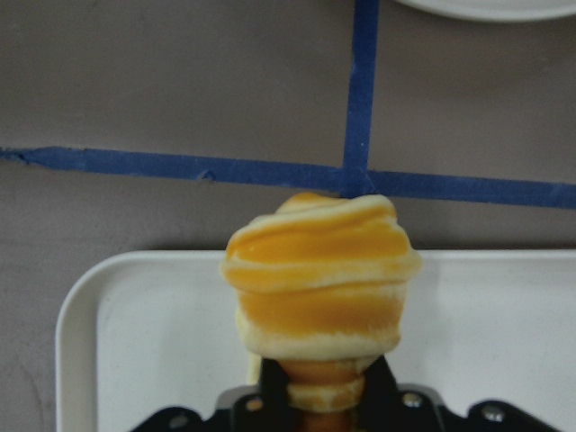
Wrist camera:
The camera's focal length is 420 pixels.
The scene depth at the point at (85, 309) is 6.7 in.
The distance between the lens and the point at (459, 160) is 6.7 in.
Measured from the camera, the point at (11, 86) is 7.0 in away.
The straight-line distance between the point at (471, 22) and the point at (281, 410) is 6.4 in.
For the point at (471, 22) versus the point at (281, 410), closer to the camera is the point at (281, 410).
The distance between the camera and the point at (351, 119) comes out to 6.8 in.
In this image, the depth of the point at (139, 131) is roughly 6.9 in.
